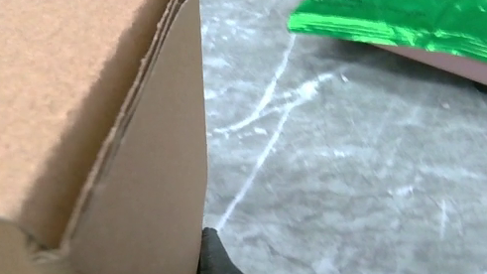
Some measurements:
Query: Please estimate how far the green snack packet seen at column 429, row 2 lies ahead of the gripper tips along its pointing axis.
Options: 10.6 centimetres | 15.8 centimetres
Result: 15.8 centimetres
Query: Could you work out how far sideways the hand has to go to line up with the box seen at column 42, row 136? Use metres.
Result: Left: 0.015 metres
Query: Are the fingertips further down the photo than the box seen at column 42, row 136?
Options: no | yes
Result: yes
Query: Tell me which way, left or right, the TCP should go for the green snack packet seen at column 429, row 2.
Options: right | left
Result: right
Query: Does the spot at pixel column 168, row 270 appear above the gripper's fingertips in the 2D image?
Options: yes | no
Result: no
